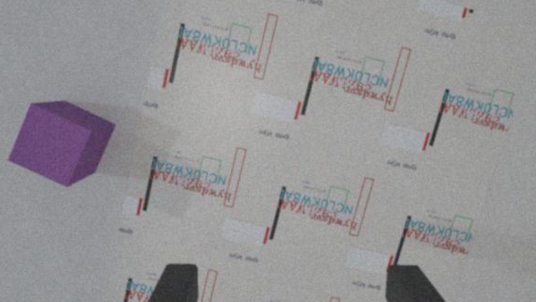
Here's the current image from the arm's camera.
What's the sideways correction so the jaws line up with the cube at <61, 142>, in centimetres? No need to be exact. 11 centimetres left
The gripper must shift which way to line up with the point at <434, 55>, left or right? right
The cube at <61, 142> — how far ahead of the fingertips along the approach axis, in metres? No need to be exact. 0.06 metres
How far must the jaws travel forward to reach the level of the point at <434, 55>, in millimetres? 92 millimetres
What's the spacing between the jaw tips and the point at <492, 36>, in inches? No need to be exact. 7 inches
